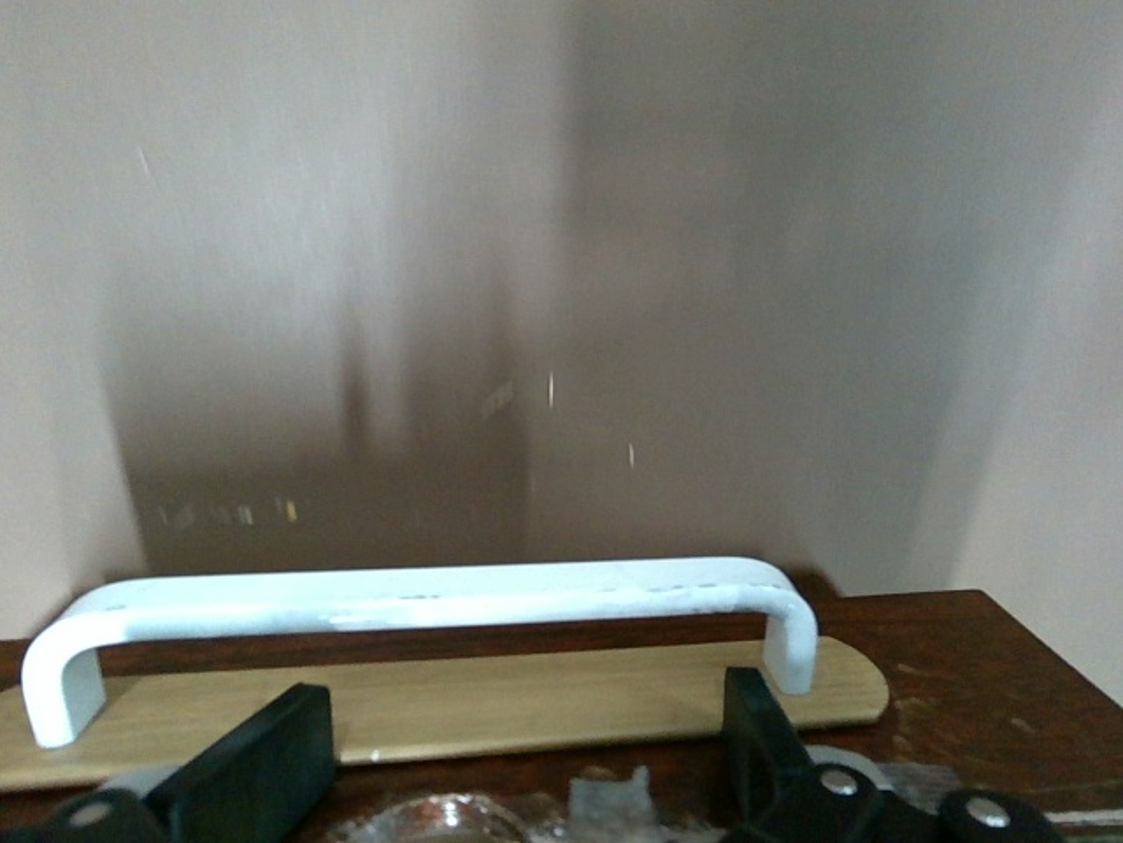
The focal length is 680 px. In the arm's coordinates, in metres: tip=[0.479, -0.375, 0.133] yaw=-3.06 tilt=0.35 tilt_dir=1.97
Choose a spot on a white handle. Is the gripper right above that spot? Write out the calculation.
White handle: pixel (488, 596)
Where the gripper would land: (504, 443)
Error right in the picture ≈ -0.008 m
Error up in the picture ≈ 0.015 m (measured parallel to the ground, though from here the point appears below the landing spot)
Picture right, in the arm's axes = (cos(yaw), sin(yaw)) = (cos(-3.06), sin(-3.06)) = (-0.997, -0.082)
Picture up, in the arm's axes = (-sin(yaw), cos(yaw)) = (0.082, -0.997)
Move = error right * picture right + error up * picture up = -0.008 * (-0.997, -0.082) + 0.015 * (0.082, -0.997) = (0.009, -0.014) m
New position = tip + move = (0.479, -0.375) + (0.009, -0.014) = (0.488, -0.389) m
Distance to move = sqrt(0.009^2 + (-0.014)^2) = 0.017 m
Lined up (within 0.02 m)? 0.017 < 0.02, so yes
